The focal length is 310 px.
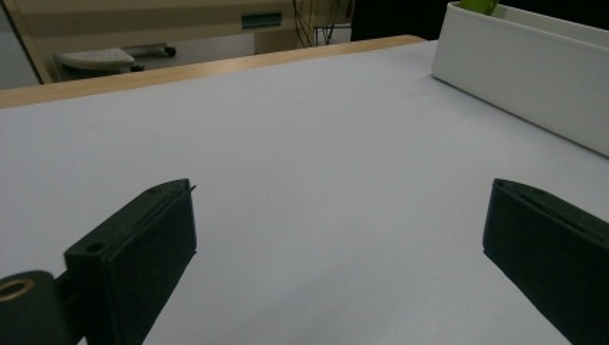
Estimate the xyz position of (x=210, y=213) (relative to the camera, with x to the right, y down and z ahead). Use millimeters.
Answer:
(-66, 29, 217)

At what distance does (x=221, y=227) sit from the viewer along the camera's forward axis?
8.21 inches

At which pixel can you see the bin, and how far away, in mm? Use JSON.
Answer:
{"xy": [517, 65], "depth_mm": 352}

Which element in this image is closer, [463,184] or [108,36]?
[463,184]

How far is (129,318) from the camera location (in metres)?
0.063

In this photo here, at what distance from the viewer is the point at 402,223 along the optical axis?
22.6cm

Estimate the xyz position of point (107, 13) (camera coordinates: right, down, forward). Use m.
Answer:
(-0.734, -0.587, 1.142)

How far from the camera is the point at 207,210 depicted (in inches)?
8.63

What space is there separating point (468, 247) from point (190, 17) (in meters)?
1.434

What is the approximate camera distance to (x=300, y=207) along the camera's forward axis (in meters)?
0.229

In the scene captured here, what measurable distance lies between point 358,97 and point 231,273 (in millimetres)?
271

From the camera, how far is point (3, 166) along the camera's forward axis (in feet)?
0.768

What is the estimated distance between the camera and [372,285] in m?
0.185

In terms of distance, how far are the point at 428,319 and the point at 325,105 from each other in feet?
0.813

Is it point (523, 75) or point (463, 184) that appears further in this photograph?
point (523, 75)

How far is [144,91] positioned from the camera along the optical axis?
34.3 cm

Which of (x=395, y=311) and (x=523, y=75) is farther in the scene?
(x=523, y=75)

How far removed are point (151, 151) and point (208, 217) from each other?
96 millimetres
